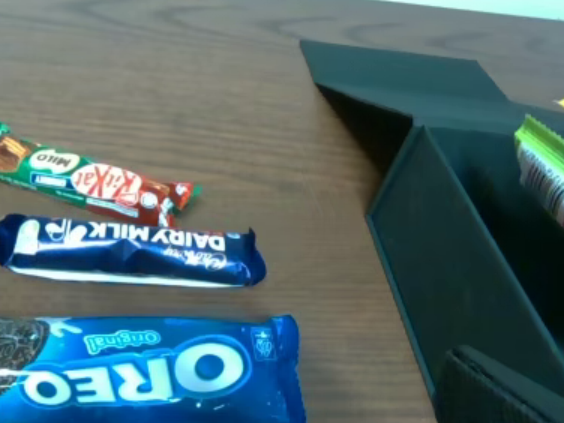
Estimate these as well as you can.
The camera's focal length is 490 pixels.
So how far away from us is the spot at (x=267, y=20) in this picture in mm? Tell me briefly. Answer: 518 millimeters.
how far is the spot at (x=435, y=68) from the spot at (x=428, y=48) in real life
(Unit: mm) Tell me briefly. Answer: I get 44 millimeters.
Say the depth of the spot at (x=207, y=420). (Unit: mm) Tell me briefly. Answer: Estimated at 187 millimeters.
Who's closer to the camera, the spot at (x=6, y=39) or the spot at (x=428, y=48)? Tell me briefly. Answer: It looks like the spot at (x=6, y=39) is nearer.
